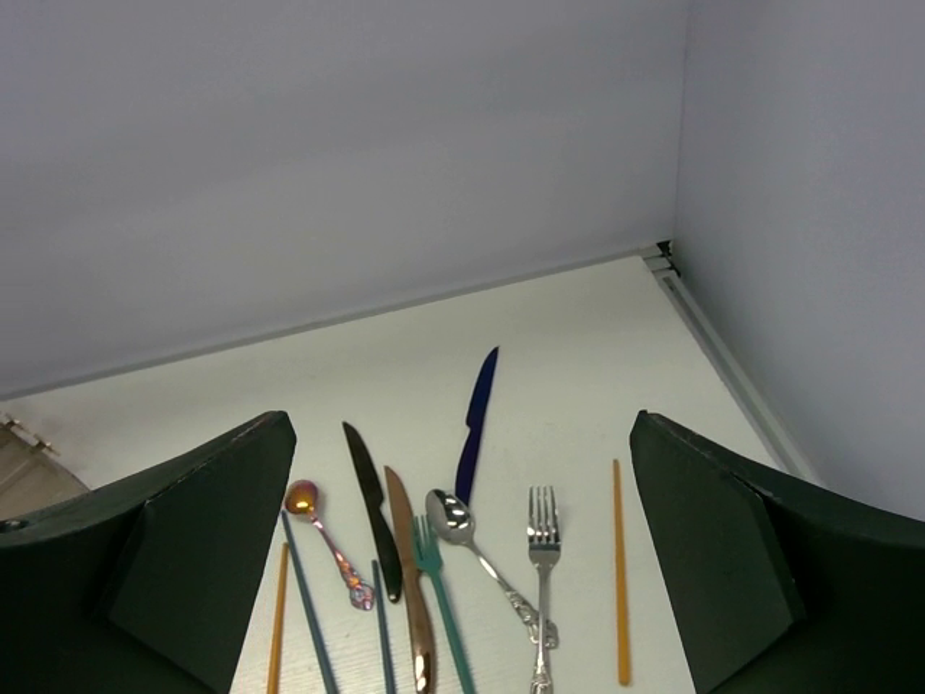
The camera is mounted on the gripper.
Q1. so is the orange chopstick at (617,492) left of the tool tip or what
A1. no

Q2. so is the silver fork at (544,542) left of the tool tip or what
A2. no

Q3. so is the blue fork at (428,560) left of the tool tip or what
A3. yes

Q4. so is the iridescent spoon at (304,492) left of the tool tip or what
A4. yes

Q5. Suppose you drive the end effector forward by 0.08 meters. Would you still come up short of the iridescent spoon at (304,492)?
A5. yes

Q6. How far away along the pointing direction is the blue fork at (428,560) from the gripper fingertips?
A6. 9.7 centimeters

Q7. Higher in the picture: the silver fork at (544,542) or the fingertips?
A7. the fingertips

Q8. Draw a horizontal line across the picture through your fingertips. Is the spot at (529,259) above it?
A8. yes

